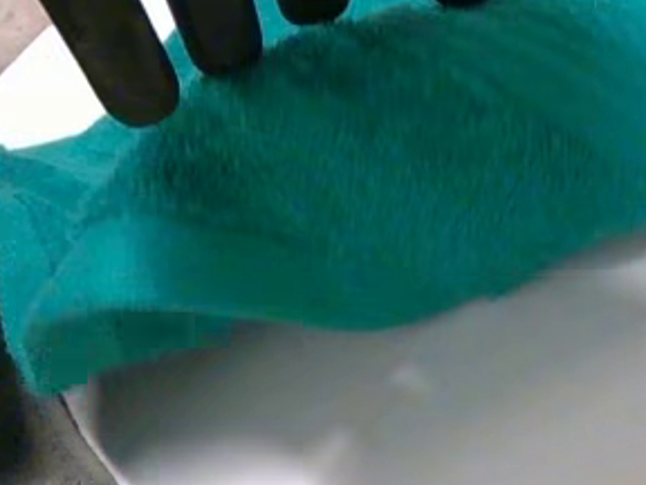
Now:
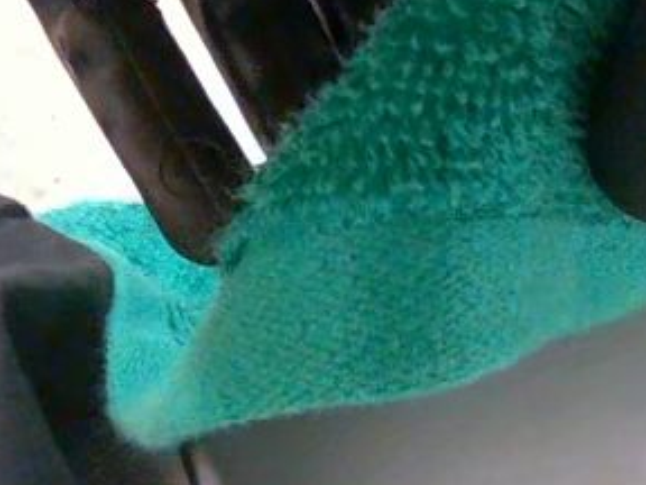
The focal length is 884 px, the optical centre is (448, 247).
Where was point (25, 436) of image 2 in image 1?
out of view
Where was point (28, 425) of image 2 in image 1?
out of view
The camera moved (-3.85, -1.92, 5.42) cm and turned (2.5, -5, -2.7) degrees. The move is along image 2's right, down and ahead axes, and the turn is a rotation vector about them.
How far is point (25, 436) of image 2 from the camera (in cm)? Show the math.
Match in image 1: out of view, so can't triangulate
Estimated depth: about 13.7 cm
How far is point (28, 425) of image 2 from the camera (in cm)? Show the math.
Match in image 1: out of view, so can't triangulate
Estimated depth: about 13.7 cm
